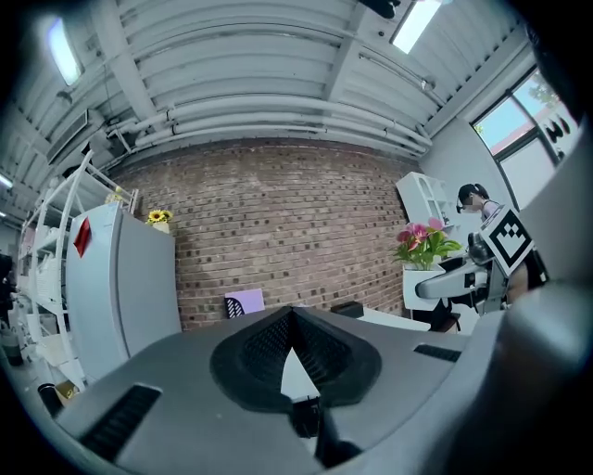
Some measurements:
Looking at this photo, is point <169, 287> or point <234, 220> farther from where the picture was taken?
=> point <234, 220>
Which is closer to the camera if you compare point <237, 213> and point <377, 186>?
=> point <237, 213>
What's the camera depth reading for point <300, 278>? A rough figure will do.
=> 1030 mm
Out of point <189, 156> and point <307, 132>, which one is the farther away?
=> point <307, 132>
